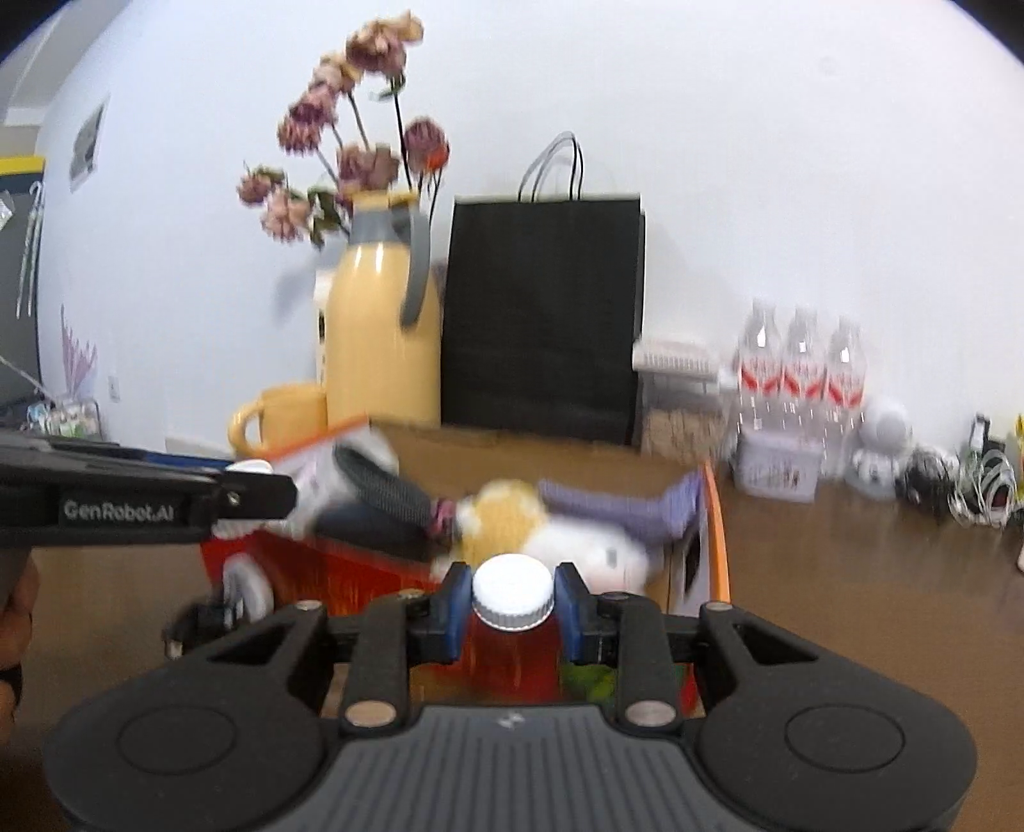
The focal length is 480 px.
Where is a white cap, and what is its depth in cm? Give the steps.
Position in the image: (513, 587)
Endpoints: (512, 553), (512, 631)
Size in pixels = 631 - 553 = 78 px
Real size: about 2.1 cm
Distance = focal length * real size / size in pixels = 480 * 2.1 / 78 = 12.9 cm
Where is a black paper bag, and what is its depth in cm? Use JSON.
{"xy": [545, 281], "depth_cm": 54.9}
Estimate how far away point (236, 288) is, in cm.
85.7
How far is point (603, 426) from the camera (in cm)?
56.5
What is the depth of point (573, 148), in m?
0.572
